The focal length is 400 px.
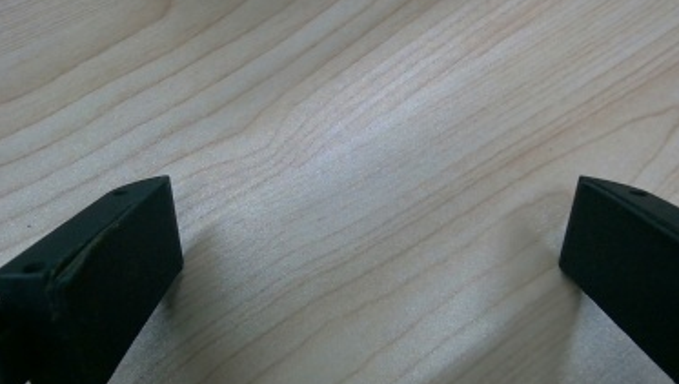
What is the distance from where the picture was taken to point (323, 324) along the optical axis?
0.12m

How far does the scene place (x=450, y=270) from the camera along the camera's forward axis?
0.411 ft

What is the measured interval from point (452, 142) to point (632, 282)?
0.249 feet

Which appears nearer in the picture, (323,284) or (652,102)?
(323,284)

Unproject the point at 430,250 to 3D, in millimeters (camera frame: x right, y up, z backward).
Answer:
(30, -19, -128)

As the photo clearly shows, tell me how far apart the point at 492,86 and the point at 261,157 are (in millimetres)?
95

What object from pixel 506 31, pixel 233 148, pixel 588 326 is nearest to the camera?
pixel 588 326

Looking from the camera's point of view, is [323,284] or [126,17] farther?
[126,17]

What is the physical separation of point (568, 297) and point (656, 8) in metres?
0.15

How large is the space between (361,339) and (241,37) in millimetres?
130

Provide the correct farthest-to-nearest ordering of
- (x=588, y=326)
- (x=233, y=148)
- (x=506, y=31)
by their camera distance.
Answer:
(x=506, y=31) > (x=233, y=148) > (x=588, y=326)

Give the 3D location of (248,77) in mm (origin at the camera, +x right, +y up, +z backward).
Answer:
(-36, 46, -158)

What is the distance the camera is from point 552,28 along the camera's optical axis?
0.565 ft

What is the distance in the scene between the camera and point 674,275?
0.07 meters

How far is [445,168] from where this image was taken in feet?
0.46

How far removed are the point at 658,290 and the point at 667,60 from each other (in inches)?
5.39

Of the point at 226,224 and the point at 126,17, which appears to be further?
the point at 126,17

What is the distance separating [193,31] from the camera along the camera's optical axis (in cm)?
16.8

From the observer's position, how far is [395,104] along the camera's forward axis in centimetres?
15.3

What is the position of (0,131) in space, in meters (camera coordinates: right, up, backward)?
(-0.125, 0.022, -0.144)

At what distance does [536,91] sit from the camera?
0.16 m

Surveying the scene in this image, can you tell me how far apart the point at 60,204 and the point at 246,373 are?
0.09 m

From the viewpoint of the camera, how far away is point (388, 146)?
14.5 cm
